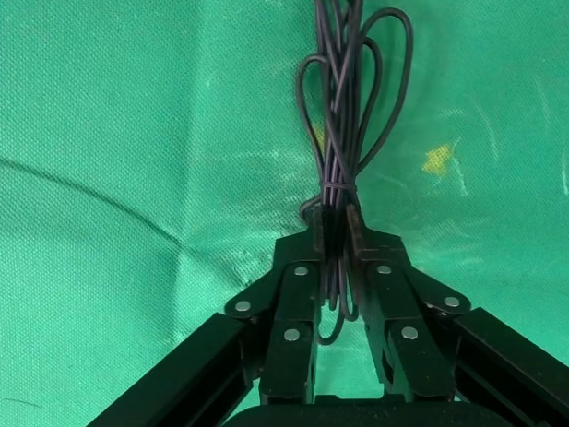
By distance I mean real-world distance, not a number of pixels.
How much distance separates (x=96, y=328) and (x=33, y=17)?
133 millimetres

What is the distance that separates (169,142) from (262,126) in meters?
0.040

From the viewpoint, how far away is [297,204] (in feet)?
0.616

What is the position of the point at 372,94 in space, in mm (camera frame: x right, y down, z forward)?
(39, -53, 177)

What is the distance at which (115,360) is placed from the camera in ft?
0.641

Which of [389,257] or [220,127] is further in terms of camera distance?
[220,127]

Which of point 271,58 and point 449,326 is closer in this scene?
point 449,326

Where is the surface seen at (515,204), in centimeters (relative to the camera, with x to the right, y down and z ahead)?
(11.9, -0.5, 19.8)

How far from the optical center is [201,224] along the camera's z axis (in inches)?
7.30

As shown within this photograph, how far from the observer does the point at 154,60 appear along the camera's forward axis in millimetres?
168

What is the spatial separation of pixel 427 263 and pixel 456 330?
112 millimetres

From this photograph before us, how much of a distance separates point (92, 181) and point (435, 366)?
0.155 m

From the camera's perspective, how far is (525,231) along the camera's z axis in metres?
0.202

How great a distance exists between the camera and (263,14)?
16.8cm

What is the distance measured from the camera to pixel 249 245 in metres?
0.190

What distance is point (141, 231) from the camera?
7.21 inches

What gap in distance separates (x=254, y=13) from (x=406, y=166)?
0.095m

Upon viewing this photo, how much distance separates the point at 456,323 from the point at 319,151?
4.18 inches

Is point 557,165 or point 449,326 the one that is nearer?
point 449,326

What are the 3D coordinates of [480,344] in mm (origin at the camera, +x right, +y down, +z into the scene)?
(44, 30, 87)

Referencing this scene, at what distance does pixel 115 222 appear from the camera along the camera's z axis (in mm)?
181
